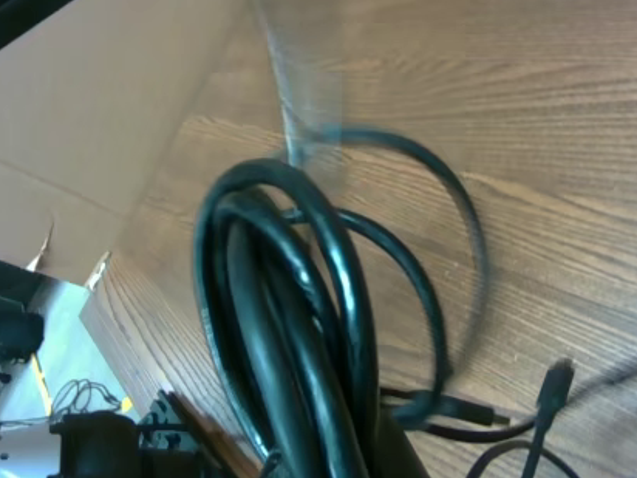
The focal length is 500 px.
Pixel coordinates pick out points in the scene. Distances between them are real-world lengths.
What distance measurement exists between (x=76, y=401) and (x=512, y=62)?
2.985 meters

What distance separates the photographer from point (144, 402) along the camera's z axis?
2.231 feet

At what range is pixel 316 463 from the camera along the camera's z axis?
0.068 meters

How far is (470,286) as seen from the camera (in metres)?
0.408

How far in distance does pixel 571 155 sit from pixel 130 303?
0.685 m

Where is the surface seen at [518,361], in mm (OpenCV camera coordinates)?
(148, 90, 356)

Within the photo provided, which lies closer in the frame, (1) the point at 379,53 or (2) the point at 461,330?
(2) the point at 461,330

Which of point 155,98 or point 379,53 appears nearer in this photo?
point 379,53

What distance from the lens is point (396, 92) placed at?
1.898ft

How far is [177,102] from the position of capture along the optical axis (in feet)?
3.198

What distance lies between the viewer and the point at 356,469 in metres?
0.067

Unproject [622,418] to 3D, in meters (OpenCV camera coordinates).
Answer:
(0.190, 0.112, 0.295)

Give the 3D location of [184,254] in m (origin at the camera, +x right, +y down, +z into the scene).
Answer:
(-0.196, 0.023, 0.766)

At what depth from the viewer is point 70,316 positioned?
3357mm

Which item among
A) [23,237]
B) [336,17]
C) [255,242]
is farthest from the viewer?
[23,237]

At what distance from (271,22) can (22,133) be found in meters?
0.447

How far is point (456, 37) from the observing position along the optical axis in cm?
54.3

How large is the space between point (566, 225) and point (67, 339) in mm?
3429

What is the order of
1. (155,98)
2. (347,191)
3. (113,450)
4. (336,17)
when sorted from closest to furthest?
(113,450) → (347,191) → (336,17) → (155,98)

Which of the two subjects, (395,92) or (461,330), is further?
(395,92)

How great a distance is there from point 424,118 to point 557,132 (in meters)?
0.153

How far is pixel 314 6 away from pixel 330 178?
1.178ft

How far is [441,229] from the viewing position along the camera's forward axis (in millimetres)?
454
